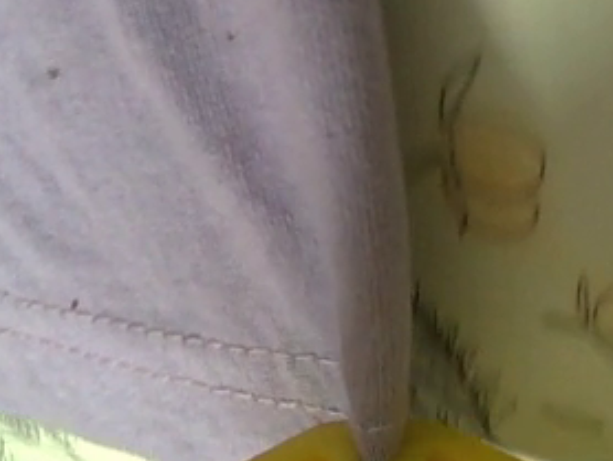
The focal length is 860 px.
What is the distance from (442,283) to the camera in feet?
0.30

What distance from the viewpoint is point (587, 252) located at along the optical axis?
0.08m

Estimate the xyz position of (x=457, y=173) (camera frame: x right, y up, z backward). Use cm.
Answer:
(1.5, 0.6, -8.2)

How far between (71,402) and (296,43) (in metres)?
0.09

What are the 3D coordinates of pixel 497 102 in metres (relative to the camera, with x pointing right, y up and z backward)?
(0.017, 0.011, -0.076)

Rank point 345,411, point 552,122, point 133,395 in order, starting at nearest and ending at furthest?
point 552,122 → point 345,411 → point 133,395

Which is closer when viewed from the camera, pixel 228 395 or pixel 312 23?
pixel 312 23

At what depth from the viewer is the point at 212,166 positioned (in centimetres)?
9.4

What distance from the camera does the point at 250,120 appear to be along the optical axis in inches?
3.47

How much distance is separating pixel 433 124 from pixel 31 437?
0.363 feet

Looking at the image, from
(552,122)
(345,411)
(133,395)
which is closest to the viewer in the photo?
(552,122)

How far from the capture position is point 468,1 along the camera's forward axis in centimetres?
7.1

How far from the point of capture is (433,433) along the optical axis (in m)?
0.09

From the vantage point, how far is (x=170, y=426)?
13.2 centimetres

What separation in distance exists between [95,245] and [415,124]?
5.3cm

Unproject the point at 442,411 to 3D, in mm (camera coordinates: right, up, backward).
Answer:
(16, -21, -102)

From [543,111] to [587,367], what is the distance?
2.9 cm

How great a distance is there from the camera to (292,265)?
9.7 cm

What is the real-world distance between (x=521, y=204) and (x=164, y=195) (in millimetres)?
43

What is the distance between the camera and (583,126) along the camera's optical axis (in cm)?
7.3

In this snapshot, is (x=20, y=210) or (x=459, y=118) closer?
(x=459, y=118)

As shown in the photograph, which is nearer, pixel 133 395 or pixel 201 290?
pixel 201 290
